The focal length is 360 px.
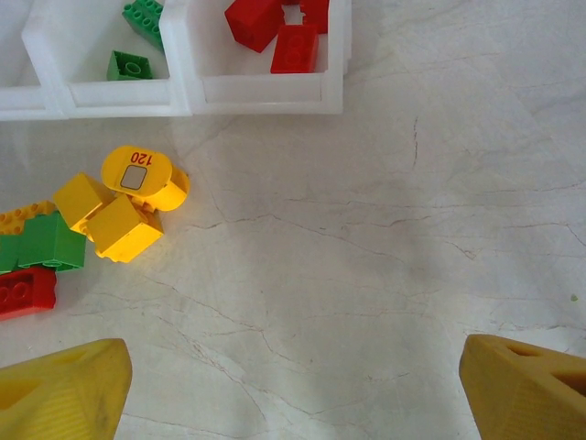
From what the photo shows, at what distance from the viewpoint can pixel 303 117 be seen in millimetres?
300

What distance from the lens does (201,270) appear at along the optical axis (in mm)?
275

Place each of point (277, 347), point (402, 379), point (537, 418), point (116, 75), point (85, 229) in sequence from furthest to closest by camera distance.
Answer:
point (116, 75) > point (85, 229) > point (277, 347) > point (402, 379) > point (537, 418)

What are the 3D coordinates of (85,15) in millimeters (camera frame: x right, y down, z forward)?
(-182, -184, 318)

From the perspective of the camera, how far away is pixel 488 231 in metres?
0.243

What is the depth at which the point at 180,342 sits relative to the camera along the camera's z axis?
0.858 feet

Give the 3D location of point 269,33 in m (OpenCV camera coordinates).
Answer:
(-0.017, -0.168, 0.319)

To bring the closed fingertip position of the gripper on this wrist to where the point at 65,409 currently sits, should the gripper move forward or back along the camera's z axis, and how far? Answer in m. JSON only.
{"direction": "back", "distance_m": 0.025}

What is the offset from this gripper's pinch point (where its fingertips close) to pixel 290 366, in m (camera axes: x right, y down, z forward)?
(0.000, 0.062, 0.149)

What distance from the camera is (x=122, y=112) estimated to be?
0.992ft

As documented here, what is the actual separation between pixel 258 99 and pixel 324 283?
5.75 inches

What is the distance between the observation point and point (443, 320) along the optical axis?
0.232 metres

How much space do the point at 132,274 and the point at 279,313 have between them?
0.125 m

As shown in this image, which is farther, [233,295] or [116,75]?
[116,75]

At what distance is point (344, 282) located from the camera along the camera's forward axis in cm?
25.2

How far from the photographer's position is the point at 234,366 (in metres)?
0.249

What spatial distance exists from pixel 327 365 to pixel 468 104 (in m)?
0.220

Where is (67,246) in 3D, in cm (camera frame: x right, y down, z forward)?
(-17.5, 2.0, 28.2)

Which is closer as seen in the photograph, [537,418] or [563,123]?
[537,418]

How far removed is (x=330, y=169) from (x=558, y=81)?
0.181m

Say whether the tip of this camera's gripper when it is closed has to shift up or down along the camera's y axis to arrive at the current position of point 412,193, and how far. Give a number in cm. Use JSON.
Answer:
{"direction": "up", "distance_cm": 5.5}

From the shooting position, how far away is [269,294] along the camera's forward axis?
0.259 meters

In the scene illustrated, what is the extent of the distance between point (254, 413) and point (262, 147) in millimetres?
199

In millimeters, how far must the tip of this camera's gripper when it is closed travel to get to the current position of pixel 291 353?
161

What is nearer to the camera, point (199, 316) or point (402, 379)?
point (402, 379)

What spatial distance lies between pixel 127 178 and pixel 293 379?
19.2 cm

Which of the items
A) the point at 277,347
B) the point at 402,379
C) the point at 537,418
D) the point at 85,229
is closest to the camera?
the point at 537,418
